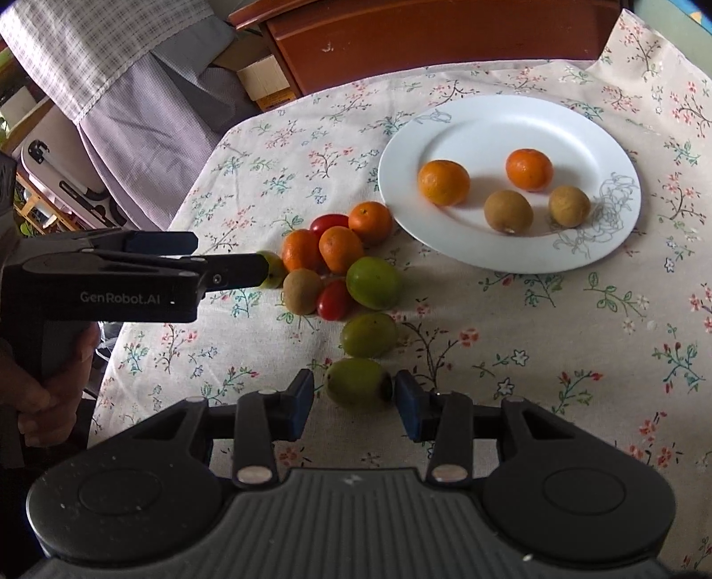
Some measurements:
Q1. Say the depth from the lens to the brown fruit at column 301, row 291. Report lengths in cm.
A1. About 20.4 centimeters.

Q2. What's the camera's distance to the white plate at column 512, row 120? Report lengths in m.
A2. About 0.240 meters.

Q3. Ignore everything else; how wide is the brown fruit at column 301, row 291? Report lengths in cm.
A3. About 2.4 centimeters.

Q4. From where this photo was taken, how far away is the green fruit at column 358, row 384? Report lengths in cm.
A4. About 13.7 centimeters.

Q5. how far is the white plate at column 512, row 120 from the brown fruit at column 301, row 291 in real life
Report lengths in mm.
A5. About 236 millimeters.

